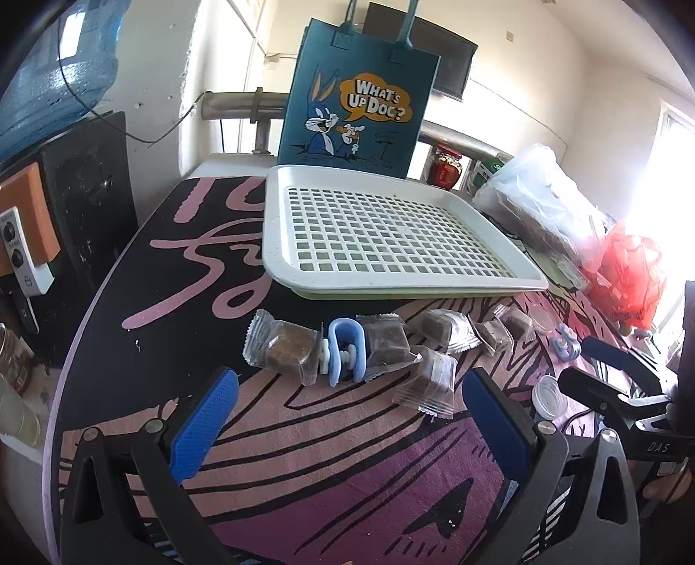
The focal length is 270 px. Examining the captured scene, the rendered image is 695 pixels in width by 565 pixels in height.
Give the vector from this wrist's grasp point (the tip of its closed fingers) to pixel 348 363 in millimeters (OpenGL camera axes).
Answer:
(0, -9, -26)

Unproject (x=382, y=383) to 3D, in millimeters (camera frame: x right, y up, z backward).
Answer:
(21, -59, -162)

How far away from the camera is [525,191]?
1.482 ft

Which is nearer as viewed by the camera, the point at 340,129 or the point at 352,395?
the point at 352,395

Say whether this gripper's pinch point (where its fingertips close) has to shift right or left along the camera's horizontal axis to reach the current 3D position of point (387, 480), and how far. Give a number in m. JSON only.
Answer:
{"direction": "right", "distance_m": 0.021}

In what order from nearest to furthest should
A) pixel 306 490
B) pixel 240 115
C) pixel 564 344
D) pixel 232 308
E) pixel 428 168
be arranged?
pixel 306 490 < pixel 232 308 < pixel 564 344 < pixel 240 115 < pixel 428 168

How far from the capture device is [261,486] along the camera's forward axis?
0.325 feet

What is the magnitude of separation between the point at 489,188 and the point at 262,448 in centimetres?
58.7

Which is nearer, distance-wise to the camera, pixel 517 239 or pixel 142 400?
pixel 142 400

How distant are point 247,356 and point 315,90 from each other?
444 mm

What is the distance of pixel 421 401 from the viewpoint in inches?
5.89

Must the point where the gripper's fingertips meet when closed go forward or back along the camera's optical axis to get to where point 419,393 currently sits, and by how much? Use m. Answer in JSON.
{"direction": "forward", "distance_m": 0.021}

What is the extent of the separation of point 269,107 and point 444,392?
1.808ft

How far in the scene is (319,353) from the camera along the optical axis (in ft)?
0.490

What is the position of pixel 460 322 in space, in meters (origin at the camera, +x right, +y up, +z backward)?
(0.079, -0.022, -0.177)

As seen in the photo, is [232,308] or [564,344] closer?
[232,308]

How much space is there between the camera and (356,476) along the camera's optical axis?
11.4 cm

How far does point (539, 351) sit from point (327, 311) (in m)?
0.215

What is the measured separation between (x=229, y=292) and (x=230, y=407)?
0.113 m

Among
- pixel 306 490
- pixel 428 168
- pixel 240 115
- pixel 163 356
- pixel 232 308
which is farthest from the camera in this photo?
pixel 428 168

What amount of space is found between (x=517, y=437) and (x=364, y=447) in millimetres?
89

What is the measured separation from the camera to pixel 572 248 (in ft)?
1.259

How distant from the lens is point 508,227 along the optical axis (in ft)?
1.520

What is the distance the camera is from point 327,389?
151mm

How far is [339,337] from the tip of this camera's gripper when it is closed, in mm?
36

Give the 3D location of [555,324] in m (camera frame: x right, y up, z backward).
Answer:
(0.246, -0.039, -0.246)

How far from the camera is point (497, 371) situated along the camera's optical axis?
0.614 ft
